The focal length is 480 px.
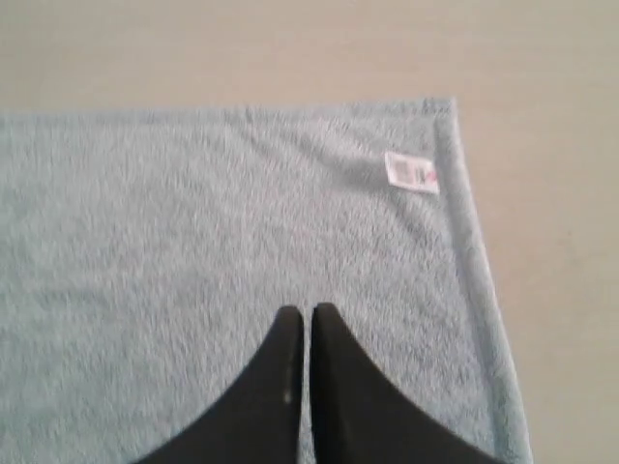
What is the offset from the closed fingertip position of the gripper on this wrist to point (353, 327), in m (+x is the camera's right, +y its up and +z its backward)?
(0.032, -0.046, -0.205)

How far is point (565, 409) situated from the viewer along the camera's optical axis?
11.77 inches

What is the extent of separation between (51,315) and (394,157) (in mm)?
280

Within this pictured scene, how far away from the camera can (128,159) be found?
0.400 m

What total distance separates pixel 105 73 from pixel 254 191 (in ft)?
0.649

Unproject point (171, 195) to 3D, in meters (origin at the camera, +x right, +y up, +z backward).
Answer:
(-0.109, 0.014, -0.382)

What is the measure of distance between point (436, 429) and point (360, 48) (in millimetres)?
436

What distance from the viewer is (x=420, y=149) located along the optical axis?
0.400 m

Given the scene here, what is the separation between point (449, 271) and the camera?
0.346 metres

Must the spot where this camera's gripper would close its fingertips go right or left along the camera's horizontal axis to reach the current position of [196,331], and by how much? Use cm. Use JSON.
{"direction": "left", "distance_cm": 7.6}

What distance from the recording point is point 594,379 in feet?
1.008

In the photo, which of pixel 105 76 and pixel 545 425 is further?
pixel 105 76

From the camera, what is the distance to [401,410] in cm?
7.4

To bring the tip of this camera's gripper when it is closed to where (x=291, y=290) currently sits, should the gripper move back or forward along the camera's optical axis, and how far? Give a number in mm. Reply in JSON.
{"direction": "forward", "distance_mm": 220}

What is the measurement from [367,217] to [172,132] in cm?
18.4

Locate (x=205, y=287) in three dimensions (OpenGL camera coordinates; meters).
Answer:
(-0.074, -0.054, -0.343)

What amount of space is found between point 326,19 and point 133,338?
1.142 feet

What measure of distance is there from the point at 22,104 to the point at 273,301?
0.298m

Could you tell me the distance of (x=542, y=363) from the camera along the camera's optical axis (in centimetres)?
31.3

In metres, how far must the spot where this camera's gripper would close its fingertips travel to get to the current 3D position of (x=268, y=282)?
0.226

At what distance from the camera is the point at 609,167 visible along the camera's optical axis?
1.267 ft

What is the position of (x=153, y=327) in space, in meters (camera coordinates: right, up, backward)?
(-0.107, -0.079, -0.330)

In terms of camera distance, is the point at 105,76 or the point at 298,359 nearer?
the point at 298,359

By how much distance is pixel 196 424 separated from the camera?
0.068 meters

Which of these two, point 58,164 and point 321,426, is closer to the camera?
point 321,426

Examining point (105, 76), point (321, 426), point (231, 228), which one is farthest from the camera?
point (105, 76)

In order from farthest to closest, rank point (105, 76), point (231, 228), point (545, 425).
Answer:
1. point (105, 76)
2. point (231, 228)
3. point (545, 425)
